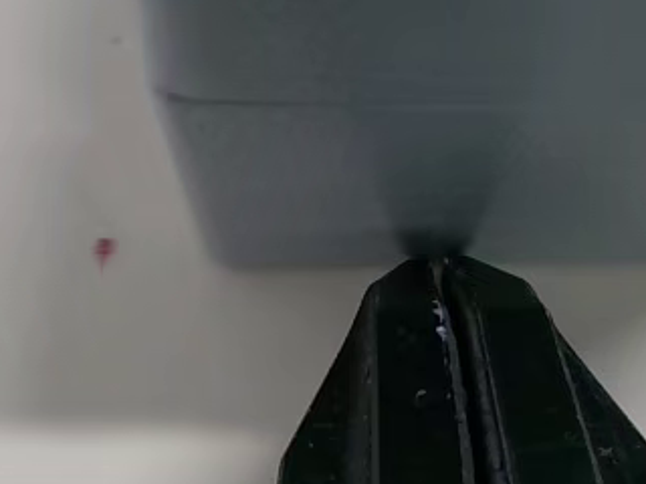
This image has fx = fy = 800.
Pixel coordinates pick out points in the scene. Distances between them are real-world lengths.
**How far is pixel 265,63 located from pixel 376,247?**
It comes to 0.038 m.

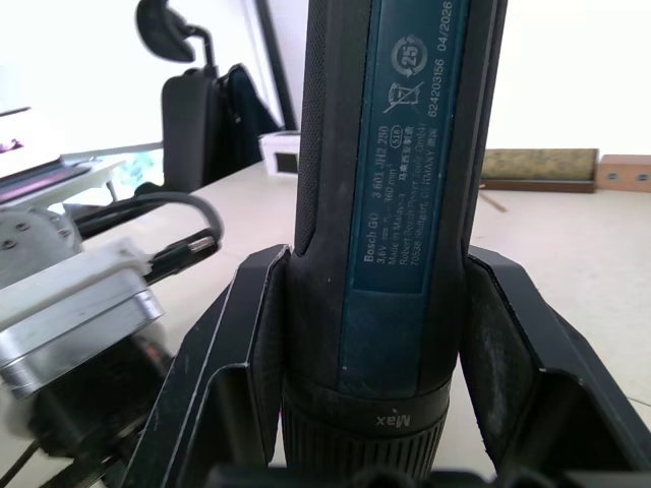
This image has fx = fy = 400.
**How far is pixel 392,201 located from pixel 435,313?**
It comes to 0.023 m.

